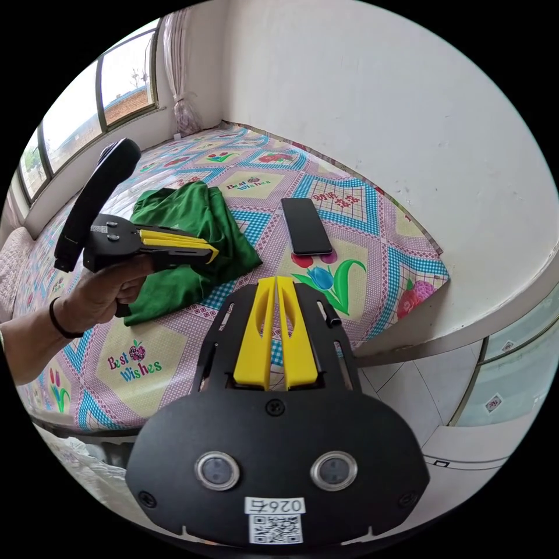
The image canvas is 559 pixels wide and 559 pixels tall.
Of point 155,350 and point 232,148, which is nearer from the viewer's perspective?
point 155,350

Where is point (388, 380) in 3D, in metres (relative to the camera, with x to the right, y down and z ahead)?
(0.904, 0.814, 1.030)

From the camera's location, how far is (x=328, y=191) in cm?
52.7

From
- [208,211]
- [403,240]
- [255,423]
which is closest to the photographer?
[255,423]

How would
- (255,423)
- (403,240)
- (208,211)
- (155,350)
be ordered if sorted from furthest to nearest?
(403,240), (208,211), (155,350), (255,423)

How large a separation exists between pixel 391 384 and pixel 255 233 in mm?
1517

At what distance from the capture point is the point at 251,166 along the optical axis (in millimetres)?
620

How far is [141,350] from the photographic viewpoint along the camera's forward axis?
24.9cm

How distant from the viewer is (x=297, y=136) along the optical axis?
0.68 meters

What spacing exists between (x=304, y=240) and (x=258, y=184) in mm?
321

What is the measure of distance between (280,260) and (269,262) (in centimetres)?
2.4

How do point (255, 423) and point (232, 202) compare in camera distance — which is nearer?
point (255, 423)

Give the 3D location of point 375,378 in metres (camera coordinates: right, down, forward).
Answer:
(0.762, 0.764, 1.040)

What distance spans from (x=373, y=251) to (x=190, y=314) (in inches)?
19.01

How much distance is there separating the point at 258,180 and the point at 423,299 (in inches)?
27.99

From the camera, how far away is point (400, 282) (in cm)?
39.3

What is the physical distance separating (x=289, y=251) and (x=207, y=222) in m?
0.21

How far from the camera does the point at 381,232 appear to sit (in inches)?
17.76

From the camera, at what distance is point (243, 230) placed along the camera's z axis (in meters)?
0.40

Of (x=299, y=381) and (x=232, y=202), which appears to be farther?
(x=232, y=202)

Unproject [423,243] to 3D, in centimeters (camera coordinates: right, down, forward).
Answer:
(48.2, -13.2, 41.4)

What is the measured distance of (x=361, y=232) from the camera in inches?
17.24

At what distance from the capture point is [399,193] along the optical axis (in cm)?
42.3
